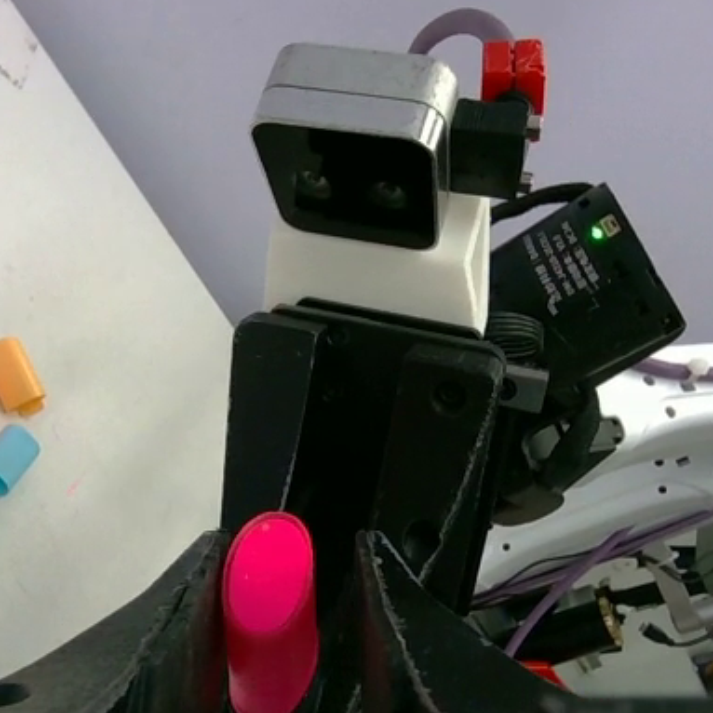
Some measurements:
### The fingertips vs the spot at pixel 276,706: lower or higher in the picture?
higher

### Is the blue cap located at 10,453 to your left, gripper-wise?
yep

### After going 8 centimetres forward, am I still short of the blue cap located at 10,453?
yep

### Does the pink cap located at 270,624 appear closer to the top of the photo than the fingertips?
nope

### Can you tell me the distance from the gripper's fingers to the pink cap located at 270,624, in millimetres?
approximately 31 millimetres

